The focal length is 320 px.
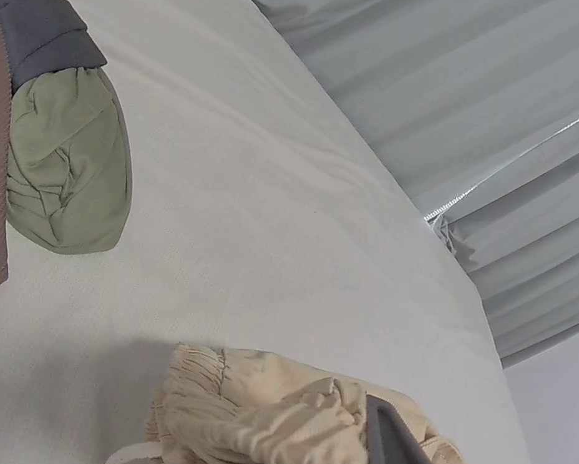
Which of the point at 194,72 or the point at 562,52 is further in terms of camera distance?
the point at 562,52

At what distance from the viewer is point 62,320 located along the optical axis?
171mm

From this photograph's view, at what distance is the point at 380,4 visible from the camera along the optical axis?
2.893 feet

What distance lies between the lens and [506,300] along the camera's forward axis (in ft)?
4.822

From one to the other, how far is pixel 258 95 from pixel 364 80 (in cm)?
63.2

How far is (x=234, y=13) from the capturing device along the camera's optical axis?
70.4 cm

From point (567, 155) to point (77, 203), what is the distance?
4.850 ft

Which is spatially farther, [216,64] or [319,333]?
[216,64]

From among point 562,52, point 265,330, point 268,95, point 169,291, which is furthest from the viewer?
point 562,52

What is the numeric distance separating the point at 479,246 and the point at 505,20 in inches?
37.41

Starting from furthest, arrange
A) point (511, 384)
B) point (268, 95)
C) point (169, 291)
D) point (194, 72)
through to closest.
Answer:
point (511, 384) → point (268, 95) → point (194, 72) → point (169, 291)

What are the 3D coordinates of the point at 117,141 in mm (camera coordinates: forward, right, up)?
(231, -131, 67)

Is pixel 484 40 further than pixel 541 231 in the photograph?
No

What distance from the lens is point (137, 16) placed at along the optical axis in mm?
370

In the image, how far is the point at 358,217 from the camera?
2.057 ft

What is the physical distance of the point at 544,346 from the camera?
62.49 inches

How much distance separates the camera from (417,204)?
1.265 metres

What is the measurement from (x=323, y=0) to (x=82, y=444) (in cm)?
111.5

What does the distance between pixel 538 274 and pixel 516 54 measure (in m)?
1.128

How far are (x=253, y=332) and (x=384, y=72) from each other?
1.012 m

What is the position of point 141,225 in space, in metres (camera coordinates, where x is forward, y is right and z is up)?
(0.251, -0.117, 0.006)

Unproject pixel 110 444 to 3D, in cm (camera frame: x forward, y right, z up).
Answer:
(15.2, -10.4, -11.6)

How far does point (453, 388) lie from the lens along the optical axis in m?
0.550
